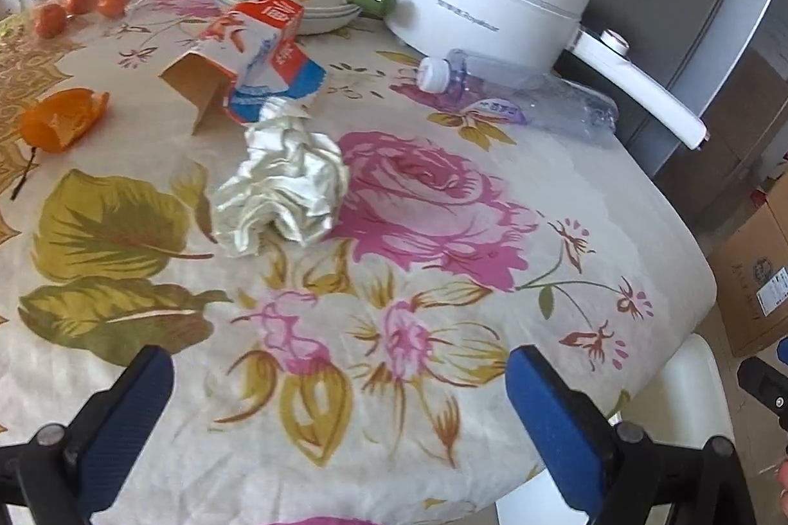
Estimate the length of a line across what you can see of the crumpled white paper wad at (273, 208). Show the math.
True size ≈ 7.7 cm
Edge pixels: (248, 255), (313, 133)
Size in pixels = sqrt((313 - 248)^2 + (255 - 133)^2) = 138 px
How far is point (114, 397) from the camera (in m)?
0.08
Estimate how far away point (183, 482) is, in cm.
13.8
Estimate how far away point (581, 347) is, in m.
0.21
